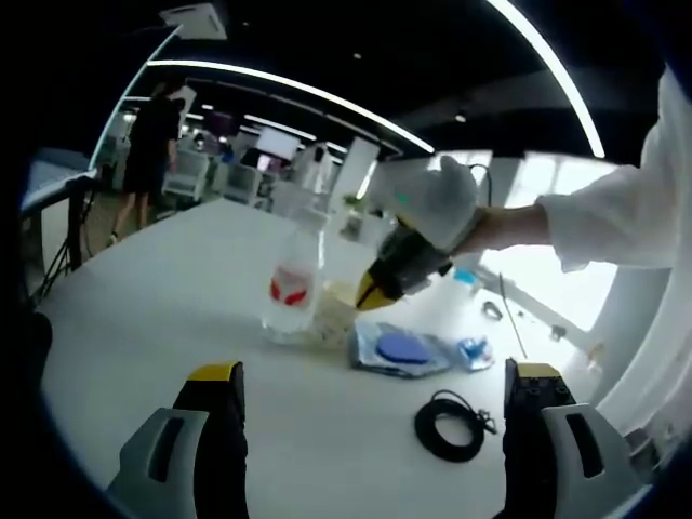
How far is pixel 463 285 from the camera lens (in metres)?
1.401

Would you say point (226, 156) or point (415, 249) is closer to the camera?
point (415, 249)

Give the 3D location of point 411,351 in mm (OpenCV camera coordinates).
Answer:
(76, 150, 377)

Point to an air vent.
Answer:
(195,18)

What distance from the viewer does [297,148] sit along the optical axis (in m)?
2.961

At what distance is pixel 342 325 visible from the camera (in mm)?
294

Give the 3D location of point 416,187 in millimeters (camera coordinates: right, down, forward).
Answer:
(43, -68, 190)

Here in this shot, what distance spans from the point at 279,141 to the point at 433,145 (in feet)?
10.111

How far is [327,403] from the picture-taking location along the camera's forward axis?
21.8cm

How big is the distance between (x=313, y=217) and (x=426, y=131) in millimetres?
4568

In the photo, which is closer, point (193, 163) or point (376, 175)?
point (193, 163)

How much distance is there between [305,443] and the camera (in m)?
0.158

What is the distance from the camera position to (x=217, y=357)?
202 mm

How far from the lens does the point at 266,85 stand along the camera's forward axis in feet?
10.993

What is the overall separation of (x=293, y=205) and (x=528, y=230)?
5.184ft

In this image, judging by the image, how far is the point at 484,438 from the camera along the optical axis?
0.224 m

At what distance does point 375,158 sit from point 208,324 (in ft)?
20.051

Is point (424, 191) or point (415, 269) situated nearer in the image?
point (424, 191)
